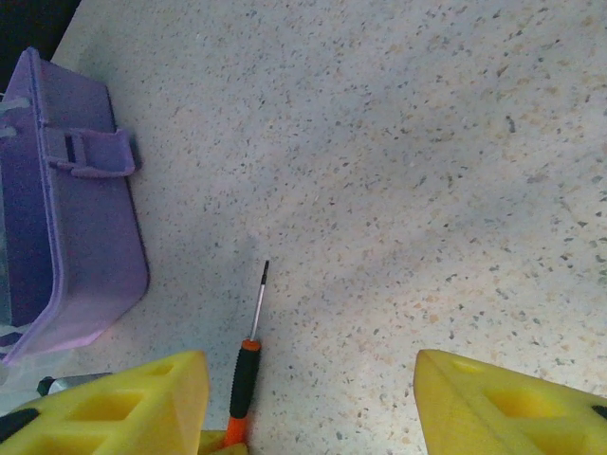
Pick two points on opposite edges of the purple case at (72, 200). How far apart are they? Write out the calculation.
Actual size: about 26.5 cm
Edges: (71, 72), (75, 346)
Apparent size = sqrt((75 - 71)^2 + (346 - 72)^2) = 274 px
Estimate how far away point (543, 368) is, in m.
0.138
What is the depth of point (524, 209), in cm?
14.6
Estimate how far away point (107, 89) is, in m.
0.395
